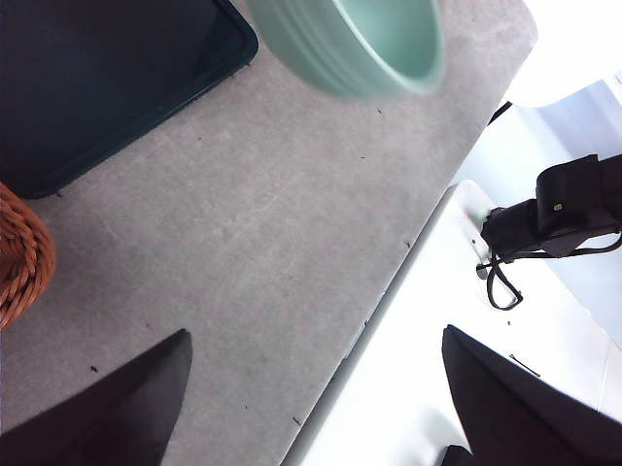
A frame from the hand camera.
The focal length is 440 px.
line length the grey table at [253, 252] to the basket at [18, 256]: 17.2 centimetres
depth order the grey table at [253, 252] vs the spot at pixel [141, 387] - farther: The grey table at [253, 252]
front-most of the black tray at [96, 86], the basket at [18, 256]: The basket
